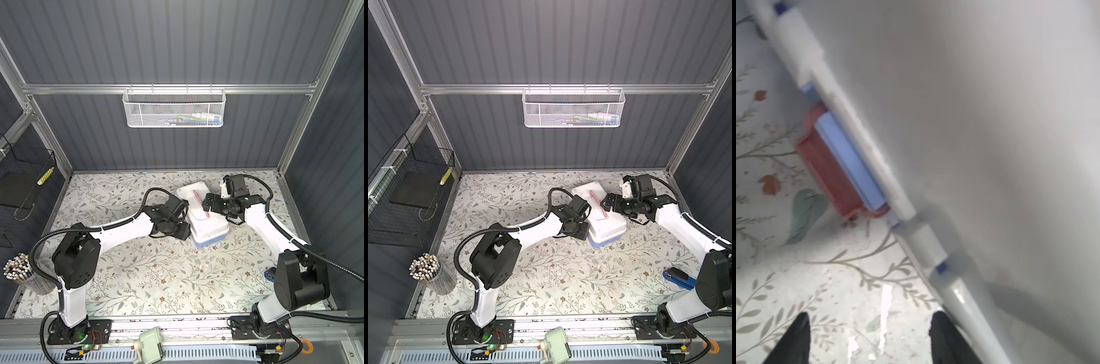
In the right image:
**Which sits further from the lens, the surface at (794, 336) or the surface at (797, 246)?**
Of the surface at (797, 246) and the surface at (794, 336), the more remote from the camera is the surface at (797, 246).

**Which sits further from the lens, the surface at (845, 335) or the surface at (758, 45)?**
Of the surface at (758, 45) and the surface at (845, 335), the more remote from the camera is the surface at (845, 335).

**Which sits further from the lens, the surface at (842, 251) or the surface at (1058, 11)?**
Of the surface at (1058, 11) and the surface at (842, 251), the more remote from the camera is the surface at (842, 251).

**How far off is the surface at (748, 62) from whoever took this picture, in metres?**
Judging by eye, the surface at (748, 62) is 0.119 m from the camera.

